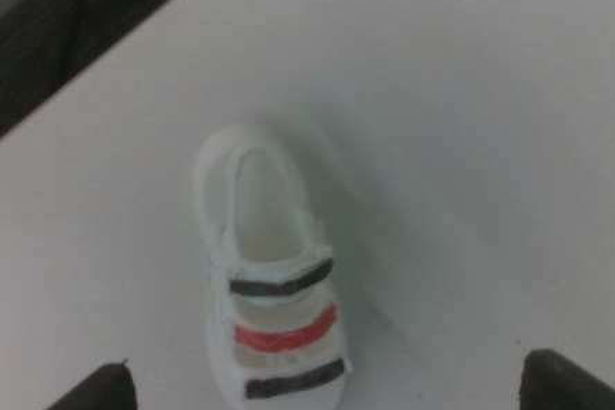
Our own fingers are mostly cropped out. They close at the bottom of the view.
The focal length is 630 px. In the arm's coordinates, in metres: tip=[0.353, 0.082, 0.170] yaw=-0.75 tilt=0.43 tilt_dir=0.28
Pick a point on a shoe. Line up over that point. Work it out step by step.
Shoe: pixel (272, 304)
Spot straight below the gripper: (247, 311)
Offset right in the picture ≈ 0.011 m
Offset up in the picture ≈ 0.002 m
Picture right, in the arm's axes = (cos(yaw), sin(yaw)) = (cos(-0.75), sin(-0.75)) = (0.732, -0.682)
Picture up, in the arm's axes = (-sin(yaw), cos(yaw)) = (0.682, 0.732)
Move = offset right × picture right + offset up × picture up = 0.011 × (0.732, -0.682) + 0.002 × (0.682, 0.732) = (0.009, -0.006) m
Goal = tip + move = (0.353, 0.082) + (0.009, -0.006) = (0.362, 0.076) m
Length of the move = √(0.009² + (-0.006)²) = 0.011 m
Lined up already (within 0.02 m)? 0.011 < 0.02, so yes
